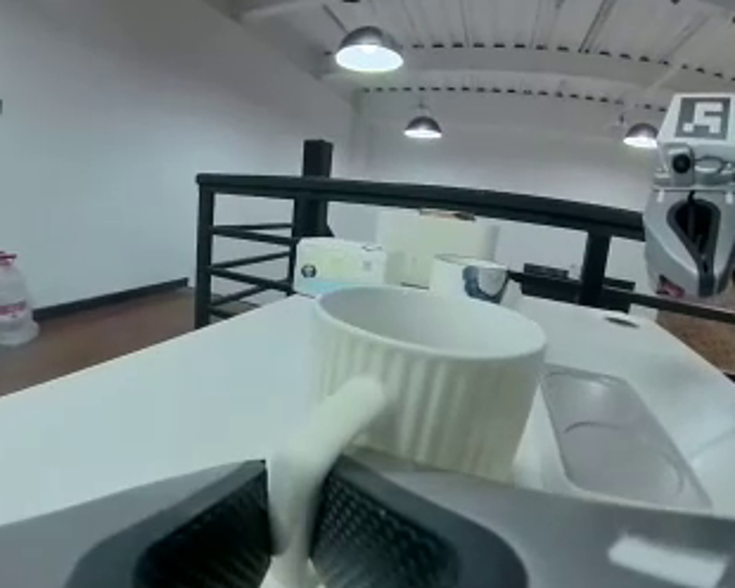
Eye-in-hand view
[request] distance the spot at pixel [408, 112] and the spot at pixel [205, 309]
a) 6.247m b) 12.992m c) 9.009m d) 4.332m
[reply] d
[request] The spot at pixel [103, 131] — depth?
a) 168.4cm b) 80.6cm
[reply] a
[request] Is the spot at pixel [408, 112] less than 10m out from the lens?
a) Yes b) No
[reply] a
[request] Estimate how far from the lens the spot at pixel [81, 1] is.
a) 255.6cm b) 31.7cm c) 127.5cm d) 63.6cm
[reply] c
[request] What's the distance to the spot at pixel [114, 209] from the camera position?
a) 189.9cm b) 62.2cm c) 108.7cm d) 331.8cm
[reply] a
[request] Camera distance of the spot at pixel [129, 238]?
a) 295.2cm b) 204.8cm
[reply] b
